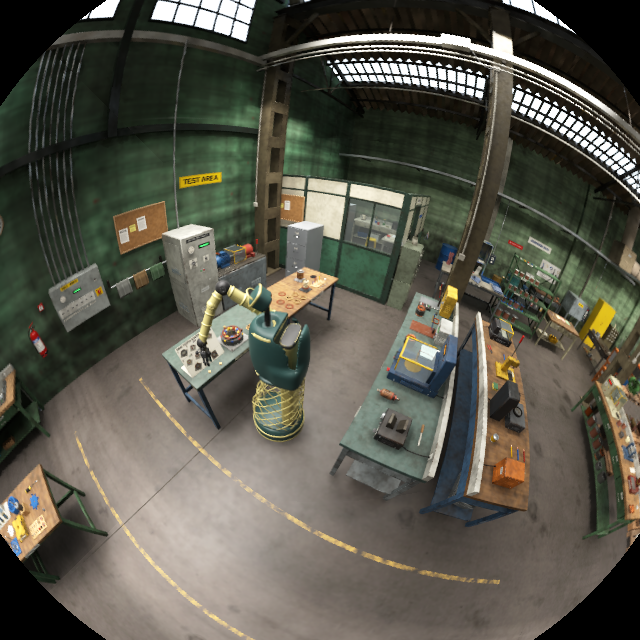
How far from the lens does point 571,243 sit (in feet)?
13.555

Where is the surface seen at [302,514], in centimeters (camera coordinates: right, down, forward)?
(-16.3, 181.4, 162.4)

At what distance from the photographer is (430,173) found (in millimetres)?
6002

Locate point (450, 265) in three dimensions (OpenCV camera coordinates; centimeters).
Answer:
(332.6, -138.9, 515.5)

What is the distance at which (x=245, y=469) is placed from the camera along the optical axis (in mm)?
1926

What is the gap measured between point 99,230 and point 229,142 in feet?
8.963

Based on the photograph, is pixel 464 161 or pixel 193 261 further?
pixel 464 161

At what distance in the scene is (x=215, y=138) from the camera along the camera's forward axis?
2892 mm

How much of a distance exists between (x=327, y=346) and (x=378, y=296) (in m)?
1.830

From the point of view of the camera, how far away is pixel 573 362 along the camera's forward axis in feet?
12.028

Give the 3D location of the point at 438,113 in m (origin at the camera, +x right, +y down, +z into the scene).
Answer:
(3.699, -6.447, 4.492)

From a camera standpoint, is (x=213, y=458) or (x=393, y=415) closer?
(x=393, y=415)

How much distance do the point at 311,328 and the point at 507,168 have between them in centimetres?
769.2

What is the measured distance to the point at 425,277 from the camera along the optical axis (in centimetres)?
628.4

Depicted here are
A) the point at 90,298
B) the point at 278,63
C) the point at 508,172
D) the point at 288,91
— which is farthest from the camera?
the point at 508,172

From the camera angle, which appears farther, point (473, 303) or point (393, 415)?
point (473, 303)

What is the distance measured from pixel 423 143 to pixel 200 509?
9764 mm

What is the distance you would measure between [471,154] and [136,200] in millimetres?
8690

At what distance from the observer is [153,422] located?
209.4cm

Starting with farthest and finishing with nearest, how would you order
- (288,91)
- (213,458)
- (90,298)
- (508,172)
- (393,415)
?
(508,172) > (288,91) > (90,298) > (213,458) > (393,415)

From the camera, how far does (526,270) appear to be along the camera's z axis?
18.486ft

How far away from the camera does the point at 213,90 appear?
2.225m

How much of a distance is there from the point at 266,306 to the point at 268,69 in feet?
16.106
